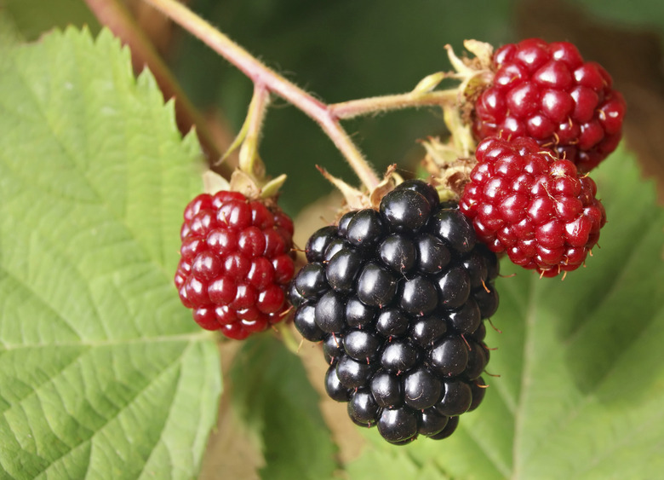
- What distance is there between the cluster of berries at pixel (420, 247) and the berry stalk at pixel (392, 102)?
A. 0.039m B. 0.021m C. 0.075m
- B
- I need to know if the spot at (100, 297) is closer than 0.2m to the camera.
A. Yes B. No
- A
- How far from the camera would you say the ripe black blackberry at pixel (399, 313) is?
A. 0.084m B. 0.056m C. 0.025m D. 0.038m
- A
- Please tell me the depth of the red berry at pixel (552, 101) as seen from the camera.
A. 0.057m B. 0.091m
- B
- Is the cluster of berries at pixel (420, 247) more in the foreground than the spot at (29, 77)?
A. No B. Yes
- B
- Please report the distance between the lens and the spot at (396, 313).
A. 0.084m B. 0.047m
- A
